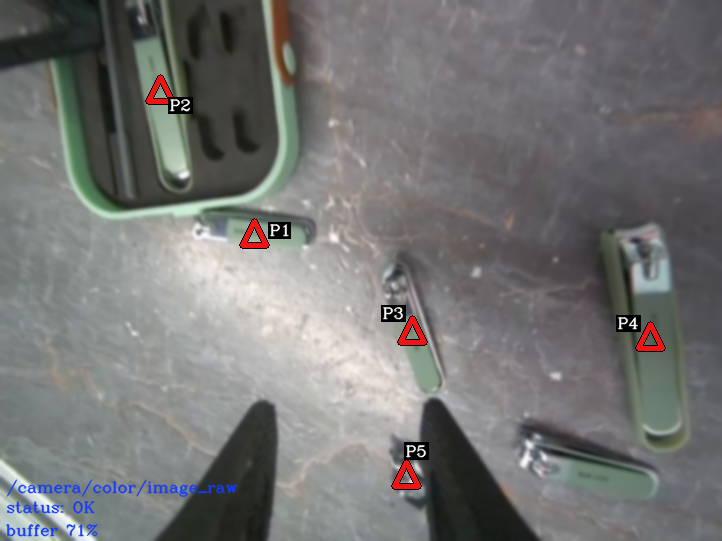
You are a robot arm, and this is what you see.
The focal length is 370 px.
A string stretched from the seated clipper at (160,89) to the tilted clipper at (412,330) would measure sixteen centimetres.
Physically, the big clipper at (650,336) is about nine centimetres in length.
